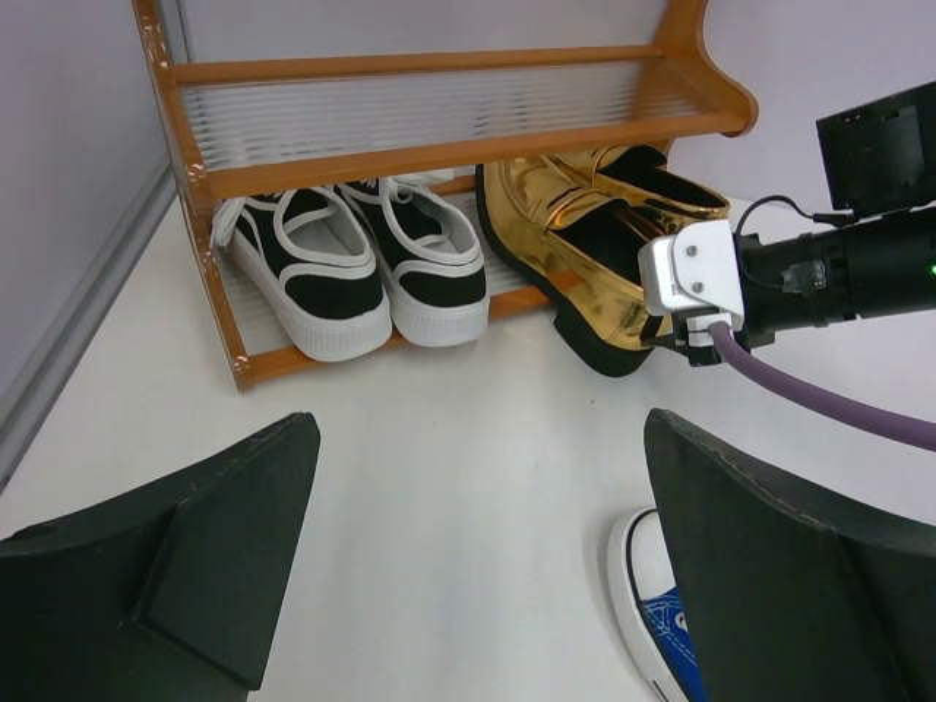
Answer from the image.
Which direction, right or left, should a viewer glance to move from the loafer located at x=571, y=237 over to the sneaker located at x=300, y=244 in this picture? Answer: left
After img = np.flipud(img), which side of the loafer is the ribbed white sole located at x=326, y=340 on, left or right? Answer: left
